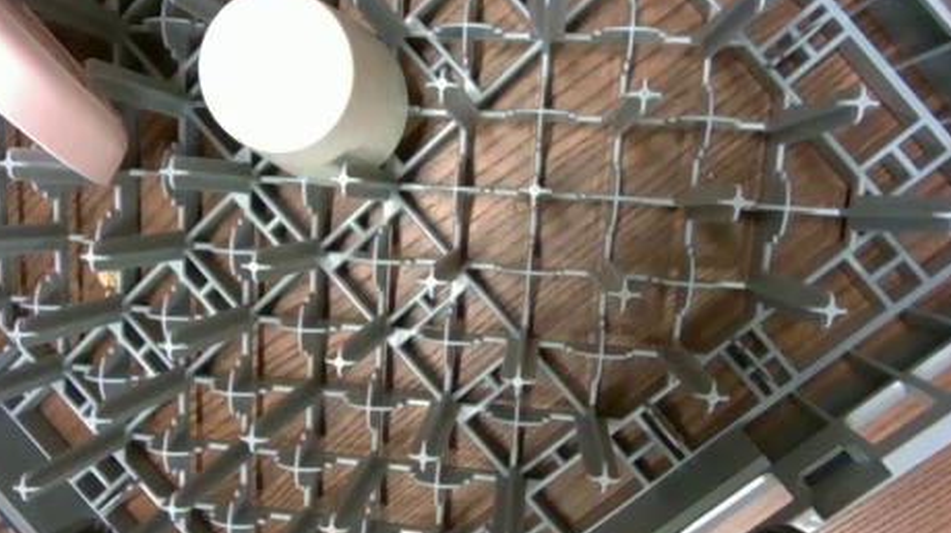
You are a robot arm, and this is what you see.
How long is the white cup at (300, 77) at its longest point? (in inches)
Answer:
3.7 in
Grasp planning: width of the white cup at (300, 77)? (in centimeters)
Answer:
5.7 cm
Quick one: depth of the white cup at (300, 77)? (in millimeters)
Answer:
238 mm
